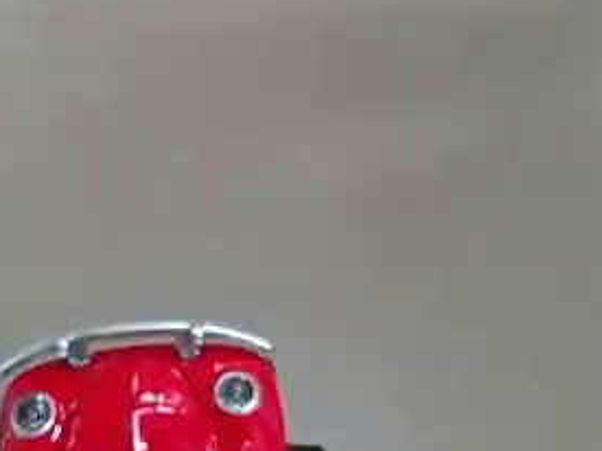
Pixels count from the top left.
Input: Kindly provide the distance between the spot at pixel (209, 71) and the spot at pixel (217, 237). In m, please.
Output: Close to 0.060 metres.
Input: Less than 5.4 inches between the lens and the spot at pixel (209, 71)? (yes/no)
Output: No.
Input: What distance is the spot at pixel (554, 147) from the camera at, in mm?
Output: It's roughly 303 millimetres from the lens.
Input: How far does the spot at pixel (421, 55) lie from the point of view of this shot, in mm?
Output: Estimated at 283 millimetres.
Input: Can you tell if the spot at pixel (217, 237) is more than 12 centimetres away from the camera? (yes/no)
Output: Yes.
